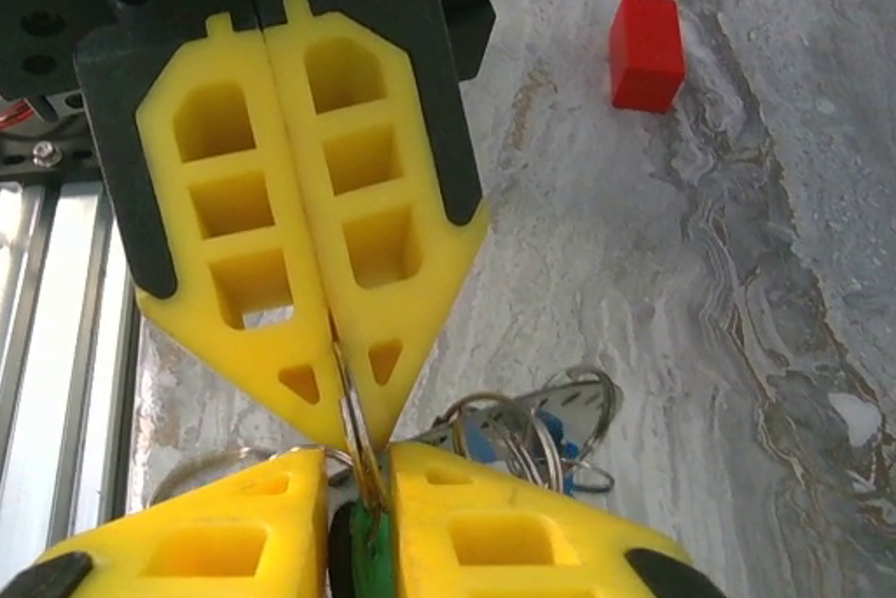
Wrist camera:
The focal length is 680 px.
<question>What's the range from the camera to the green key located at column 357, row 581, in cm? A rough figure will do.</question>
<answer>9 cm</answer>
